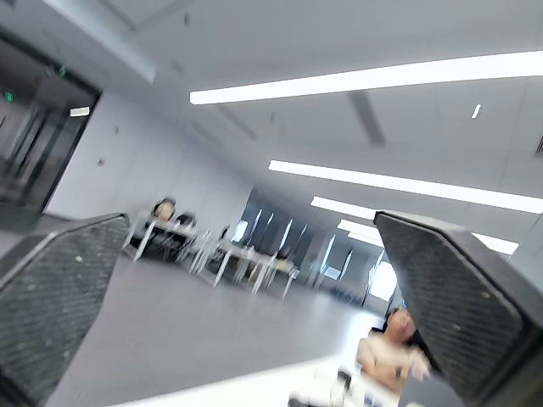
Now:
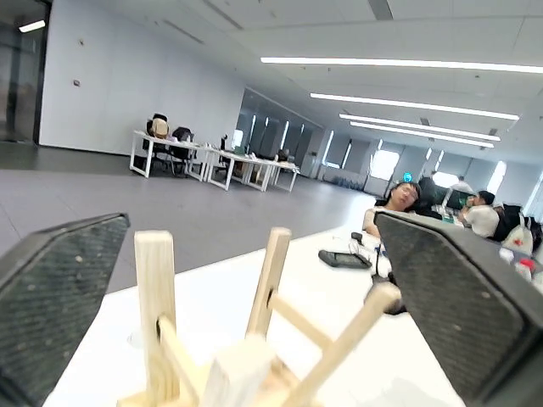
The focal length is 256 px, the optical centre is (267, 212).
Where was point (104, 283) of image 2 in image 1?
on the gripper
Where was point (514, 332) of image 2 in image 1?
on the gripper
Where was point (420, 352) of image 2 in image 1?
out of view
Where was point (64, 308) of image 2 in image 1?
on the gripper
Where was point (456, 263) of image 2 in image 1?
on the gripper
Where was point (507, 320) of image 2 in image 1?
on the gripper
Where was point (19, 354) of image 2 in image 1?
on the gripper
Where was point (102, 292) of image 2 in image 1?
on the gripper
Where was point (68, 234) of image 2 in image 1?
on the gripper
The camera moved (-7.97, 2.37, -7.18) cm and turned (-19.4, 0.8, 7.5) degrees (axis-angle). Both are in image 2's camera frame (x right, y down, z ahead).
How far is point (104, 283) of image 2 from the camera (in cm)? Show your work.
Same point in image 1: it moves with the camera, so can't triangulate
Depth by eye: about 8.3 cm
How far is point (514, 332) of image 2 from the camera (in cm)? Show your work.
Same point in image 1: it moves with the camera, so can't triangulate
Depth by eye: about 4.4 cm
